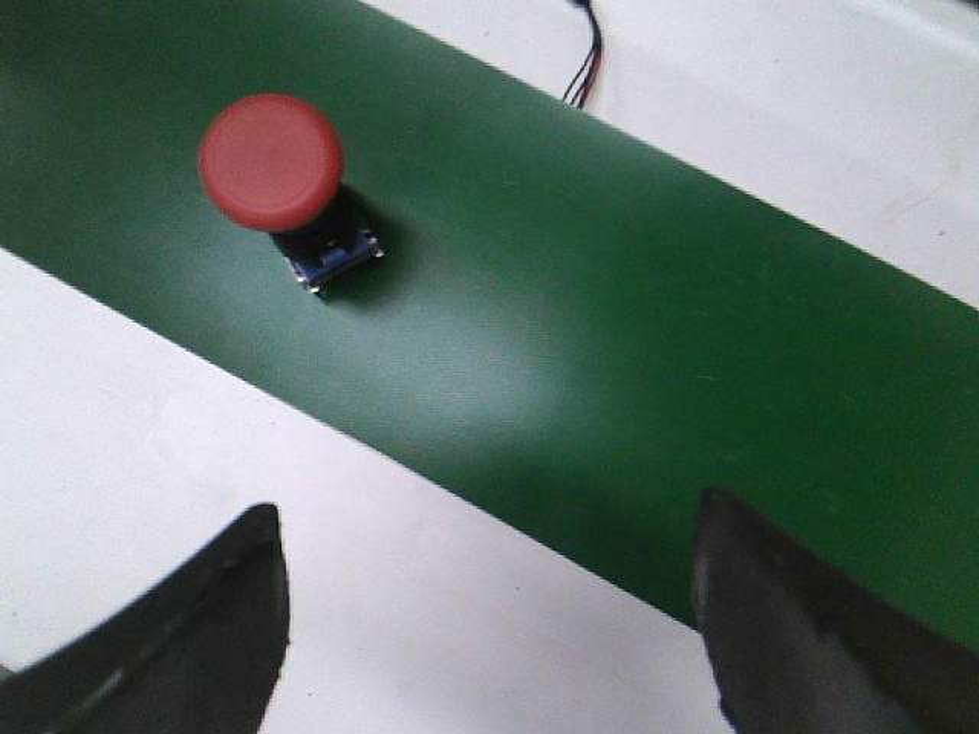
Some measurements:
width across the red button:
1.4 in
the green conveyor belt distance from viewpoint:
10.6 in
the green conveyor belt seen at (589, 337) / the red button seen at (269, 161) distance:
5.1 in
